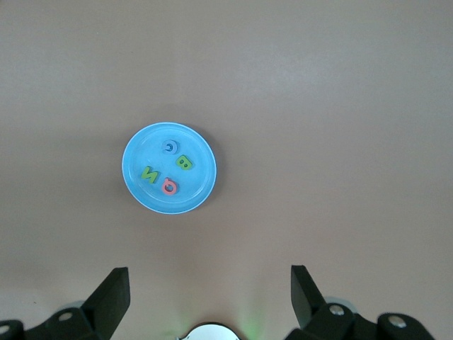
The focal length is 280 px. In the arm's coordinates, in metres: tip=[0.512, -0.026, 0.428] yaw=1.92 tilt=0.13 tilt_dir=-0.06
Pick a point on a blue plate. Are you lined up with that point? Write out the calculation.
Blue plate: at (168, 161)
Where the gripper would land: (231, 151)
Gap right in the picture ~ -0.135 m
Gap up in the picture ~ -0.019 m
Picture right, in the arm's axes = (cos(yaw), sin(yaw)) = (cos(1.92), sin(1.92)) = (-0.342, 0.940)
Picture up, in the arm's axes = (-sin(yaw), cos(yaw)) = (-0.940, -0.342)
Move = gap right * picture right + gap up * picture up = -0.135 * (-0.342, 0.940) + (-0.019) * (-0.940, -0.342) = (0.064, -0.120) m
Goal = tip + move = (0.512, -0.026) + (0.064, -0.120) = (0.576, -0.146) m
Length of the move = sqrt(0.064**2 + (-0.120)**2) = 0.136 m
Lined up (within 0.02 m)? 0.136 >= 0.02, so no
